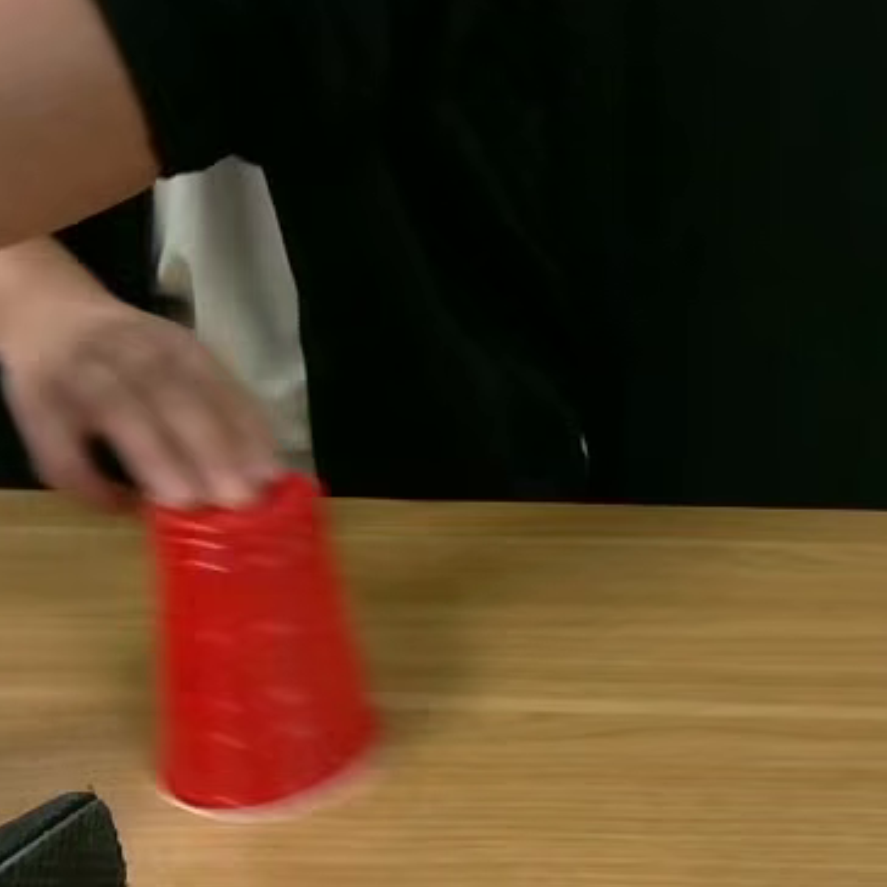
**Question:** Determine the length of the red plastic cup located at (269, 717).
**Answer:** Estimated 4.8in.

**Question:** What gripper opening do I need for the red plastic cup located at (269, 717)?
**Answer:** Just about 2.9in.

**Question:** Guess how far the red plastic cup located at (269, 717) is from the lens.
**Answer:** Roughly 14.2in from the viewpoint.

